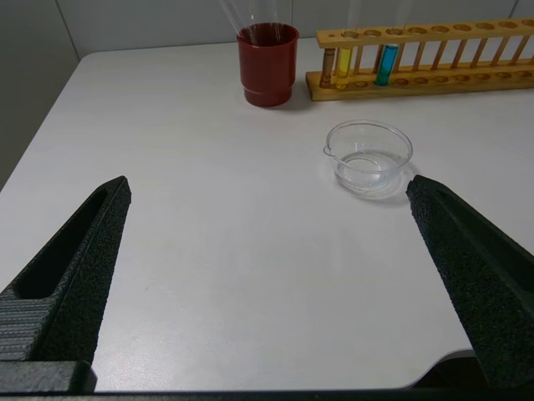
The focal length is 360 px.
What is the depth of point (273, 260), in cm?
33.2
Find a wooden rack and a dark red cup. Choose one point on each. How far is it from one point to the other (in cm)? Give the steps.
Wooden rack: at (453, 77), depth ≈ 50.8 cm
Dark red cup: at (267, 49), depth ≈ 44.6 cm
Gap in the image plane ≈ 27.0 cm
Depth gap = 50.8 − 44.6 = 6.2 cm
Distance = √(gap in the image plane² + depth gap²) = √(27.0² + 6.2²) = 27.7 cm
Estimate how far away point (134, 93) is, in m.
0.55
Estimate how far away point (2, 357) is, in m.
0.06
